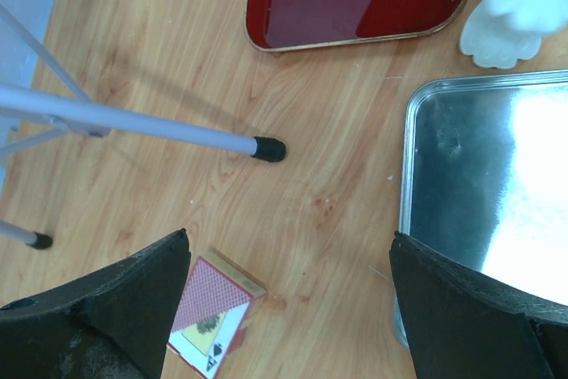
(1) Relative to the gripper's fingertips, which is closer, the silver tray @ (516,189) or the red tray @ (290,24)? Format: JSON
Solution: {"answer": "silver tray"}
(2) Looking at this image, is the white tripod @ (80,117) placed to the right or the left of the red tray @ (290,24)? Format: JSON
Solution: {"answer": "left"}
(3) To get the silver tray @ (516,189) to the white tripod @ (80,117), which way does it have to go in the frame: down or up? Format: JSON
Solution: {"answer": "up"}
